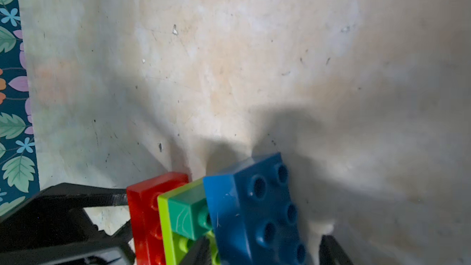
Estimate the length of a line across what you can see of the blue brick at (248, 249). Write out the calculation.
Real span ~ 3.4 cm
Edge pixels: (220, 256), (299, 238)
Span in the image = sqrt((299 - 220)**2 + (256 - 238)**2) = 81 px
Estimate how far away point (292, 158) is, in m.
0.108
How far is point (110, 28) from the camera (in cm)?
21.2
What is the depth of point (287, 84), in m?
0.106
